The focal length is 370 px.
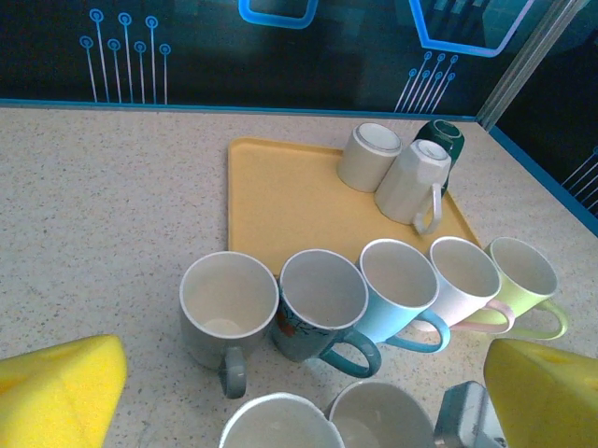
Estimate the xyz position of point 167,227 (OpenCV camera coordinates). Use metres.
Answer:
(-0.162, 0.005, 0.449)

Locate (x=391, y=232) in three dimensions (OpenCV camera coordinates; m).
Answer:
(0.136, 0.014, 0.539)

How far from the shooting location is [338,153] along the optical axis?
2.084ft

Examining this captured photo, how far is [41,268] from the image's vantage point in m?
0.373

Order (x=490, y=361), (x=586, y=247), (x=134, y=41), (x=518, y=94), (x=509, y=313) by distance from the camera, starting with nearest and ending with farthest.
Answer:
1. (x=490, y=361)
2. (x=509, y=313)
3. (x=134, y=41)
4. (x=586, y=247)
5. (x=518, y=94)

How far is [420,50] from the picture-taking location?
74.0 centimetres

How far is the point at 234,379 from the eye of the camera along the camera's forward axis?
26.5cm

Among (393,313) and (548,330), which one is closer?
(393,313)

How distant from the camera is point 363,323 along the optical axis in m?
0.367

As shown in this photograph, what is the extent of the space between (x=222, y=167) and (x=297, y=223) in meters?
0.147

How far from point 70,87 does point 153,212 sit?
0.960 feet

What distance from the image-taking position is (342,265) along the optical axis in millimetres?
347

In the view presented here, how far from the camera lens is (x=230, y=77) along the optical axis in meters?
0.651

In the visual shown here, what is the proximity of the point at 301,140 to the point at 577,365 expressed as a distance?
60.5cm

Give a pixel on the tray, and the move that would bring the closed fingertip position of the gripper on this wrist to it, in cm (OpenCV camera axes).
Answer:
[281, 187], offset (-2.7, -8.9, 45.3)

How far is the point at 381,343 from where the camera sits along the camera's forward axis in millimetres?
413

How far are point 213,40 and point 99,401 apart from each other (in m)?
0.621

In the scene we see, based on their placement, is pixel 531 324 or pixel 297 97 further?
pixel 297 97
